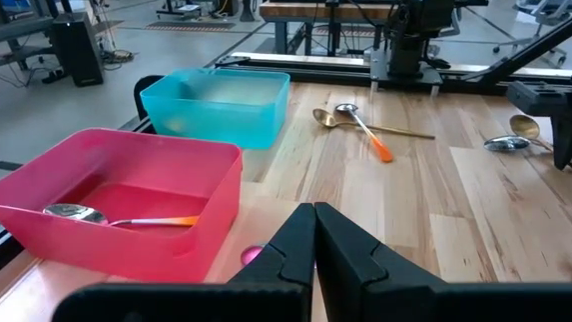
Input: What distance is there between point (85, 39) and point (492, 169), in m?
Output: 3.47 metres
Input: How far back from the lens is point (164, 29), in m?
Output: 4.85 metres
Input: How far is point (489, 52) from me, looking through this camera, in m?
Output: 3.11 metres
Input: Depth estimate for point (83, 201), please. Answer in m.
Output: 0.34 metres
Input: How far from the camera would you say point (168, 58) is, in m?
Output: 3.68 metres
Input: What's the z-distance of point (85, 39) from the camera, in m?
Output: 2.93 metres
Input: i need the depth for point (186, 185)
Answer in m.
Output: 0.34 metres
